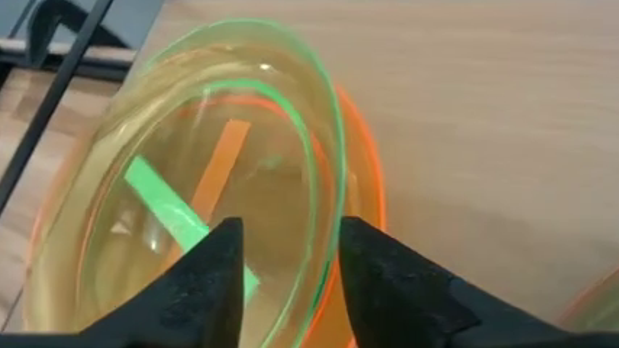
Input: From the camera, how far is pixel (315, 331)?
(1) 1.6 inches
(2) 0.9 inches
(3) 5.9 inches
(4) 3.1 inches
Output: (3) 5.9 inches
Input: how far apart the orange plate at (367, 189) and pixel (103, 287)
(1) 22.1 inches
(2) 10.3 inches
(3) 4.8 inches
Output: (3) 4.8 inches
Input: What distance separates pixel (326, 103) from the camera?
(1) 6.6 inches
(2) 10.6 inches
Output: (1) 6.6 inches
Input: Taking depth into account, what's the distance between pixel (547, 103) and pixel (315, 331)?
(1) 1.8 inches
(2) 8.2 inches
(3) 0.9 inches
(4) 3.9 inches
Output: (4) 3.9 inches
Input: What is the distance between the camera and the orange plate at (367, 189)?
(1) 4.3 inches
(2) 6.2 inches
(3) 3.0 inches
Output: (2) 6.2 inches
Input: How far from the camera would you say pixel (216, 110) is?
(1) 7.9 inches
(2) 4.8 inches
Output: (1) 7.9 inches
Input: Work out whether pixel (103, 287) or pixel (547, 103) is the more distant one.
(1) pixel (103, 287)
(2) pixel (547, 103)
Output: (1) pixel (103, 287)
Input: From this vantage point, how far off is pixel (263, 60)?
(1) 15.0 inches
(2) 4.0 inches
(3) 7.7 inches
Output: (3) 7.7 inches
